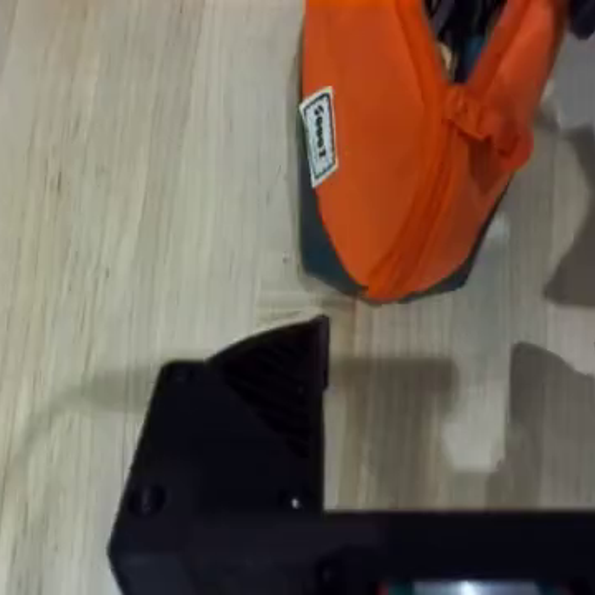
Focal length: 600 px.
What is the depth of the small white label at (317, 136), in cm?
24.7
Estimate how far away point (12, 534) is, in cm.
26.1
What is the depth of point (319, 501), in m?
0.132
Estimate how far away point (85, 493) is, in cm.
26.6
